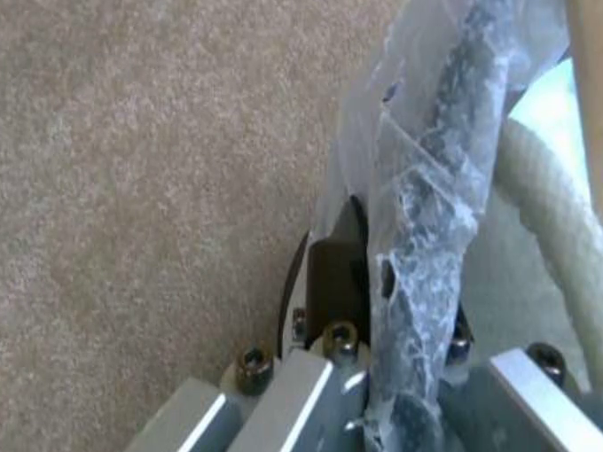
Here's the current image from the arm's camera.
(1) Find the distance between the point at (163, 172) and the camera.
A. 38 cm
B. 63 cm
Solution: A
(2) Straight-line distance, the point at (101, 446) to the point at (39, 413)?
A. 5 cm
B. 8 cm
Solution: A
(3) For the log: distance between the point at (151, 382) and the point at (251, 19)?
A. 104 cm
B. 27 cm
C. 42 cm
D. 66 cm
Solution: B
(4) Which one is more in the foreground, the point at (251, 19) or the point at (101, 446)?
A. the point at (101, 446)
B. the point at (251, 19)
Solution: A
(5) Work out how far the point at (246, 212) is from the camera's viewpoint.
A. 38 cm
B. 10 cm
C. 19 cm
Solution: A
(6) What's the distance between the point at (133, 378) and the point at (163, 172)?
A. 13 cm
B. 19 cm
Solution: A
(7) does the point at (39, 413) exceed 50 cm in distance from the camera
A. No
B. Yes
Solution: A
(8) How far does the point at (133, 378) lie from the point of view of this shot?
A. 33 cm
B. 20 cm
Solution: A
